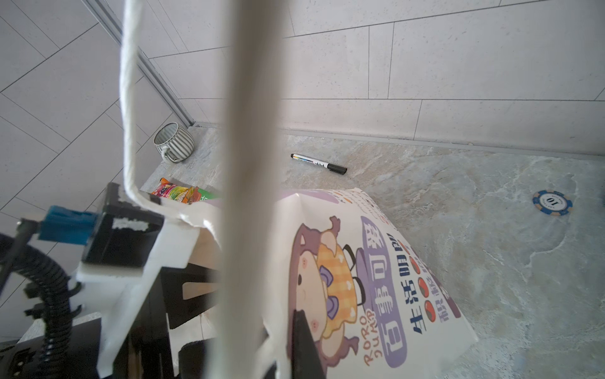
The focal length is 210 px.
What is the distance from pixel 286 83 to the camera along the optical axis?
491mm

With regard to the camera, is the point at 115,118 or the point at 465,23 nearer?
the point at 465,23

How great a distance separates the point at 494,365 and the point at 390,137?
0.395 metres

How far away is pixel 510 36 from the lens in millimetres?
284

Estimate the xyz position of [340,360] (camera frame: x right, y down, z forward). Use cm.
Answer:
(2.6, 7.6, 11.0)

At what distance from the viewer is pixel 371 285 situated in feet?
0.471

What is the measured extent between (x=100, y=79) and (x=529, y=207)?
959mm

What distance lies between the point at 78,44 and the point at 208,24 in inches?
13.90

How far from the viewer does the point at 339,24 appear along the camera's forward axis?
35.7 centimetres

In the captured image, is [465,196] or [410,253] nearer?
[410,253]

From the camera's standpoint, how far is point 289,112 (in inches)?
21.97

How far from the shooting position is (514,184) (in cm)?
34.1

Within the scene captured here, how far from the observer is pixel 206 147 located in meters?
0.649

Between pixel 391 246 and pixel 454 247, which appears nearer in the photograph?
pixel 391 246

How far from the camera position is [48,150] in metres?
0.523

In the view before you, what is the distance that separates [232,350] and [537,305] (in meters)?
0.383

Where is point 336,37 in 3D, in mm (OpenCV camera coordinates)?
(79, -275, 374)
